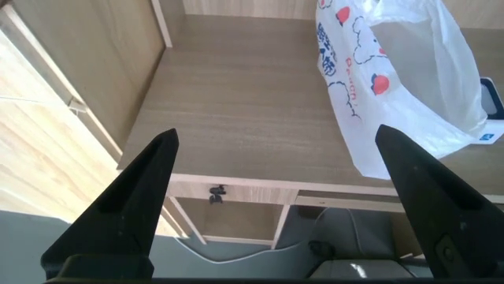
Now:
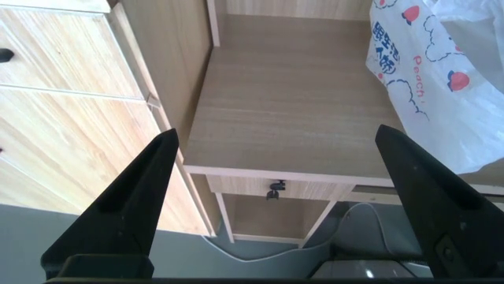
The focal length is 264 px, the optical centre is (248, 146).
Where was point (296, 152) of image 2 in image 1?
[234, 156]
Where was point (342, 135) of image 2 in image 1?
[285, 138]
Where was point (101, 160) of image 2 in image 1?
[47, 163]
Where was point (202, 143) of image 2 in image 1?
[140, 146]
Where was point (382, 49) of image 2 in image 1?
[324, 50]
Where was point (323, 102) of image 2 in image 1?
[269, 105]
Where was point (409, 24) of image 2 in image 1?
[341, 25]
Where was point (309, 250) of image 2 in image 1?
[282, 251]
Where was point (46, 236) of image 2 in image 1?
[17, 238]
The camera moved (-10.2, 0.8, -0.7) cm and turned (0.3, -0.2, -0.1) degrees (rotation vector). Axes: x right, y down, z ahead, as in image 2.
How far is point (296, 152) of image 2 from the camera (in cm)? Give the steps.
Match in image 1: (234, 156)
Lens distortion: small
Without the rotation = (234, 156) rotated by (-0.3, 0.2, 0.1) degrees = (235, 157)
Shift in x = 235 - 296 = -61 px
Pixels from centre = 235 - 248 = -13 px
Depth = (focal length * move right - pixels from centre * move ahead) / shift = (264 * (-10.2) - (-13) * (-0.7)) / (-61) = (-2692.8 - 9.1) / (-61) = -2701.9 / (-61) = 44.3 cm
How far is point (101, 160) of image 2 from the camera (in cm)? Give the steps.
Match in image 1: (47, 163)
Lens distortion: small
Without the rotation = (47, 163) rotated by (-0.3, 0.2, 0.1) degrees = (48, 164)
Shift in x = 48 - 101 = -53 px
Pixels from centre = 48 - 248 = -200 px
Depth = (focal length * move right - pixels from centre * move ahead) / shift = (264 * (-10.2) - (-200) * (-0.7)) / (-53) = (-2692.8 - 140) / (-53) = -2832.8 / (-53) = 53.4 cm
